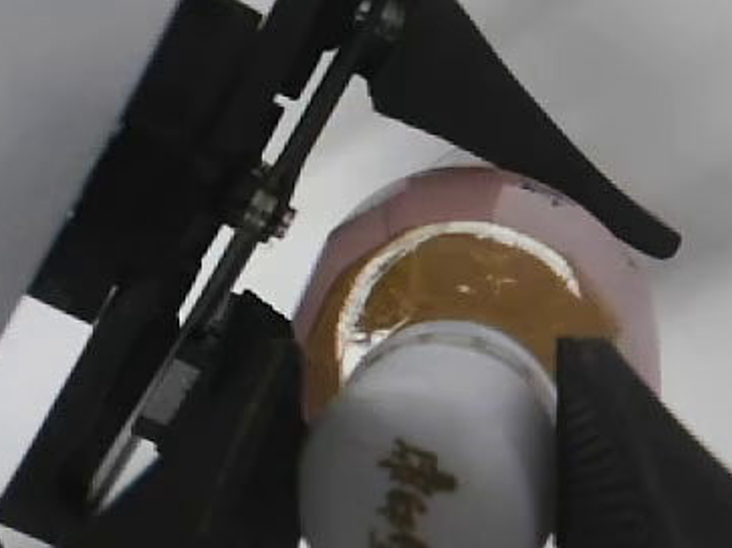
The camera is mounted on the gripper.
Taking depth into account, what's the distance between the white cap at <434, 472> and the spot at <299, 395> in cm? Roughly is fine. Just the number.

2

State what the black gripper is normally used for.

It is normally used for grasping and holding objects.

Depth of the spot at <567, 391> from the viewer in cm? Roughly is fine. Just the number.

11

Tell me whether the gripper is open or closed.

Partly open, around a white object

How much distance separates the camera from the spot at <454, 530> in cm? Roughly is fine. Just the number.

11

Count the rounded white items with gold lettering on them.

There is one rounded white item with gold lettering.

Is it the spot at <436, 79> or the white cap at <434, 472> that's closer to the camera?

white cap at <434, 472>

